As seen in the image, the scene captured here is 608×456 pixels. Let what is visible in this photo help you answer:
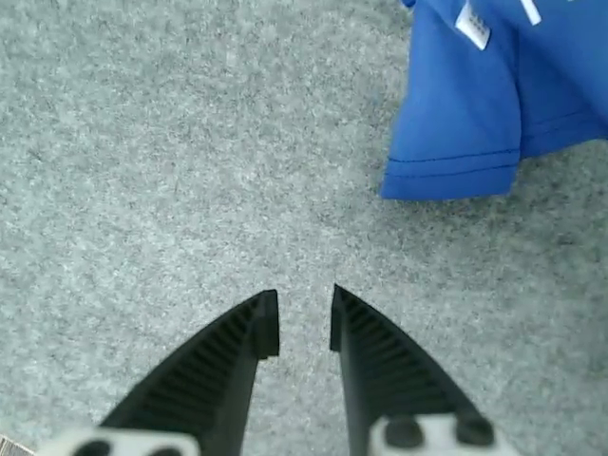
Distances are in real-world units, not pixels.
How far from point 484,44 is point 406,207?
0.252 feet

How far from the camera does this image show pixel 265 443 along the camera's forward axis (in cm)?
22.8

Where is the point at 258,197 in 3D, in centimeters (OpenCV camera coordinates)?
(-2.2, -1.6, 21.1)

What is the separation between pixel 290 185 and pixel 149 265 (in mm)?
84

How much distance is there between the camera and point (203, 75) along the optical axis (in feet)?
0.676

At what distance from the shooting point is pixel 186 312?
224mm

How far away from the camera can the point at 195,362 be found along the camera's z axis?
9.8 centimetres

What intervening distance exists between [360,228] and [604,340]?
12.8 cm

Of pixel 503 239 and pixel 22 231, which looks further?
pixel 22 231

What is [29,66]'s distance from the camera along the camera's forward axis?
0.701ft

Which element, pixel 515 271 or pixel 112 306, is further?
pixel 112 306

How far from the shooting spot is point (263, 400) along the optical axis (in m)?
0.225

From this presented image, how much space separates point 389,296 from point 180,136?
0.129m

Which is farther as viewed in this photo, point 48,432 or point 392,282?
point 48,432

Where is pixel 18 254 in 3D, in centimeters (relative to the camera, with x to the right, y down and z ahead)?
(-15.1, 1.3, 22.9)

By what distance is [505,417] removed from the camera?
0.697ft

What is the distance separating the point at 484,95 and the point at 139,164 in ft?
0.531

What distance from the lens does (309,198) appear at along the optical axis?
20.9 cm

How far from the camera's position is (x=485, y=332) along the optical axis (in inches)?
8.22

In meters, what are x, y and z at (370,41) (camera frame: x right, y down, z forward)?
(0.031, -0.086, 0.196)

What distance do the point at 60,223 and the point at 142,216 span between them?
1.77 inches
